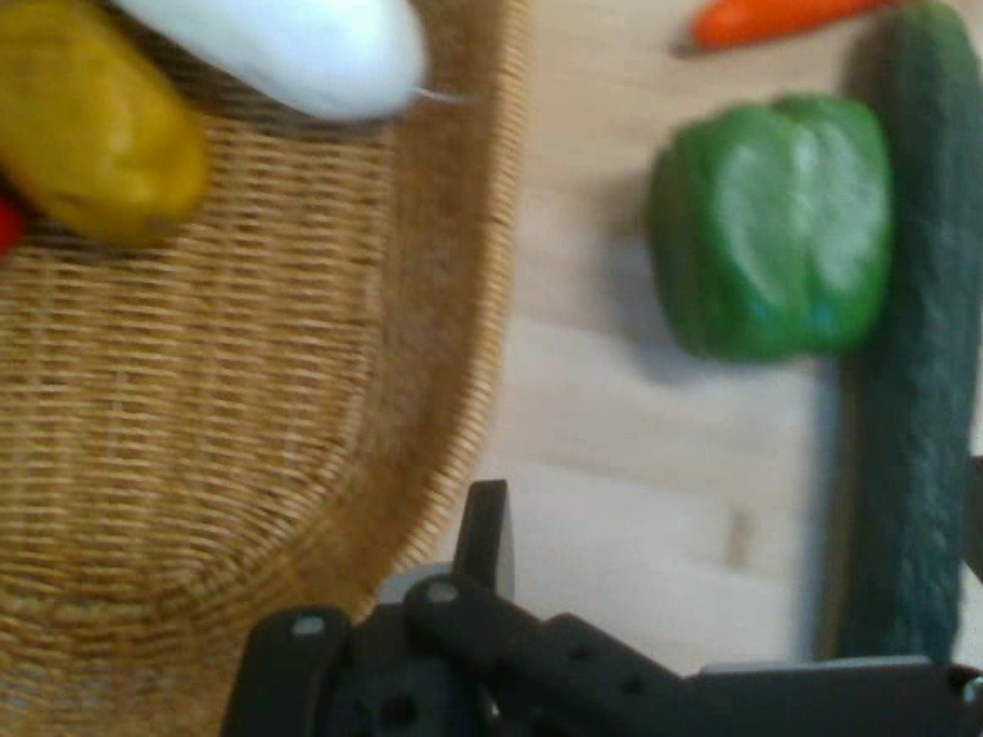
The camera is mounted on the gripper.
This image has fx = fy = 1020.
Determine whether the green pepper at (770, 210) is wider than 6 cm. yes
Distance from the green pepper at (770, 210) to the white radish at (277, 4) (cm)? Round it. 16 cm
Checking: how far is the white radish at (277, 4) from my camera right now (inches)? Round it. 12 in
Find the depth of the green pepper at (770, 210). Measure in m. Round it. 0.30 m
